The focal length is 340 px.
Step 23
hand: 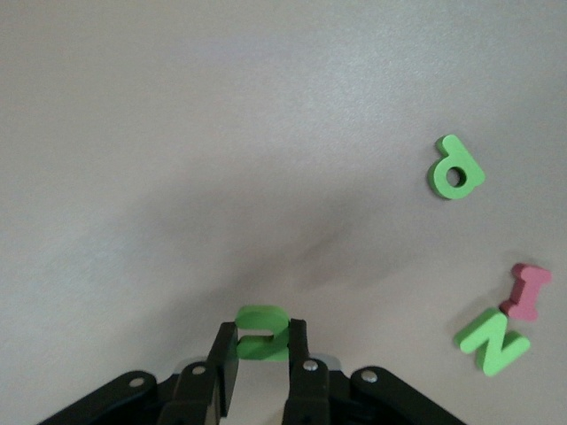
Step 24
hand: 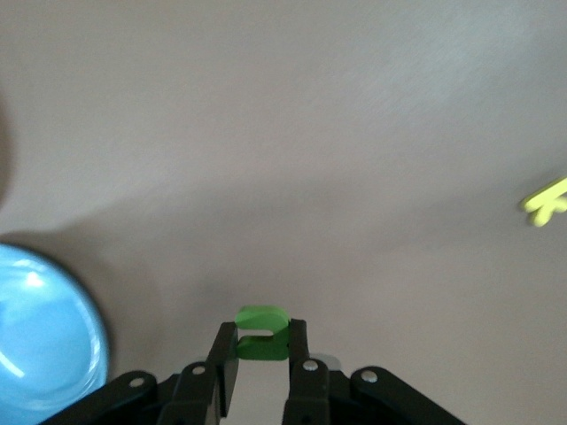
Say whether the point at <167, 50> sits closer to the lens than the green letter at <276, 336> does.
No
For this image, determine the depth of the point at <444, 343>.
283 mm
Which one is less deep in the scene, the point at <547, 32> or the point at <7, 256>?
The point at <547, 32>
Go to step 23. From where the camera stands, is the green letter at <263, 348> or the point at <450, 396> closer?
The green letter at <263, 348>
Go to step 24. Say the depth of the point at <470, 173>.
254 mm
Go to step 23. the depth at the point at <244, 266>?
202 mm
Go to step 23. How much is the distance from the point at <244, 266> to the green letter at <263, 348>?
60 mm
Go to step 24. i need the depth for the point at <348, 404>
105 mm
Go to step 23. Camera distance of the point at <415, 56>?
179 mm
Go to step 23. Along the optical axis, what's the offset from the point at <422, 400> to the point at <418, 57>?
82 mm
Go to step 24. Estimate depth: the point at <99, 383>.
313 mm
